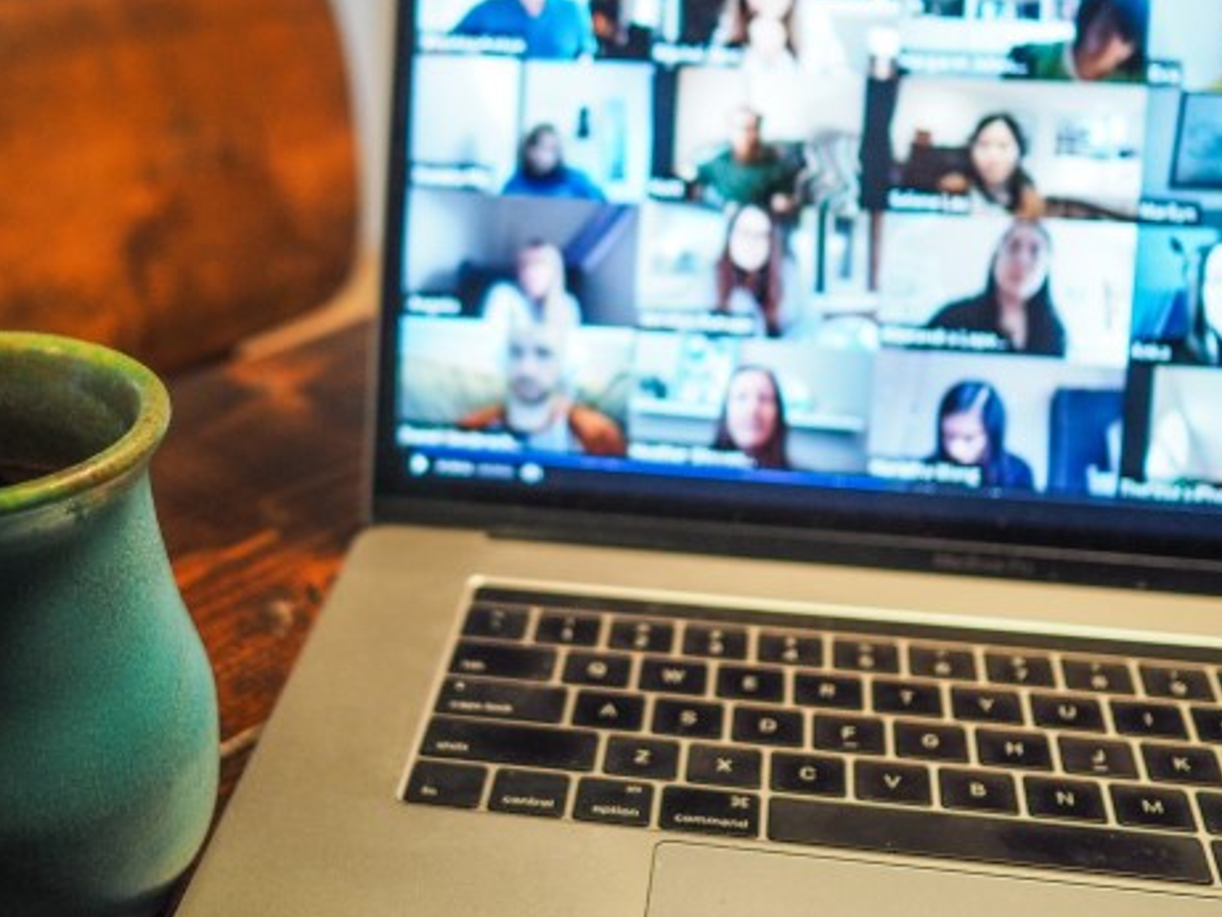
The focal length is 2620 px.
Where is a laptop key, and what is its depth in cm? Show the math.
Pixel: (987, 841)
Endpoints: (770, 814), (1210, 867)
Span in the image = √((1210 − 770)² + (867 − 814)²) = 443 px
Physical span ≈ 9.2 cm
Depth = focal length × physical span ÷ span in the image = 2620 × 9.2 ÷ 443 = 54.4 cm
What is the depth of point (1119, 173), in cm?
62.3
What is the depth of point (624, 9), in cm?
64.2
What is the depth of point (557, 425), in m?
0.652
